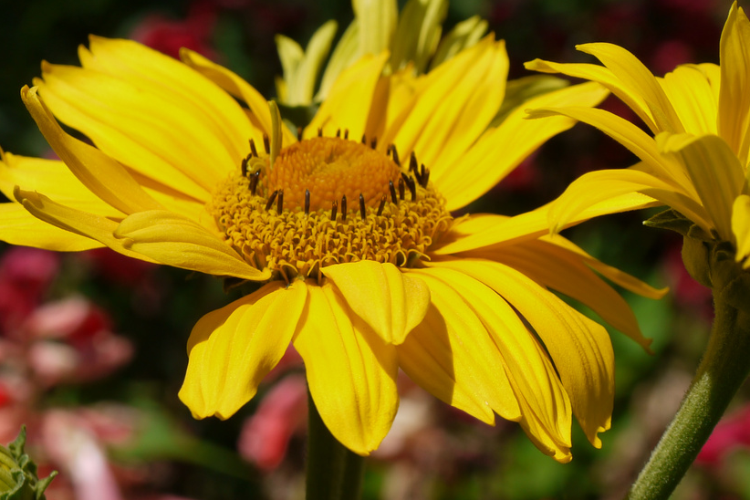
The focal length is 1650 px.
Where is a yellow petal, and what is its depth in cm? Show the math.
Position in the image: (531, 223)
Edge pixels: (433, 247), (651, 200)
Apparent span = √((651 - 433)² + (247 - 200)²) = 223 px
Real span ≈ 2.3 cm
Depth = focal length · real span / apparent span = 1650 · 2.3 / 223 = 17.0 cm
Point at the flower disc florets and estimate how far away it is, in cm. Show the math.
Position in the image: (329, 208)
Edge pixels: (209, 210), (445, 205)
Apparent span = √((445 - 209)² + (210 - 205)²) = 236 px
Real span ≈ 2.6 cm
Depth = focal length · real span / apparent span = 1650 · 2.6 / 236 = 18.2 cm
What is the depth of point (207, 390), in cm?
15.3
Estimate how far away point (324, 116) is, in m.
0.193
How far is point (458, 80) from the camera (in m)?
0.196
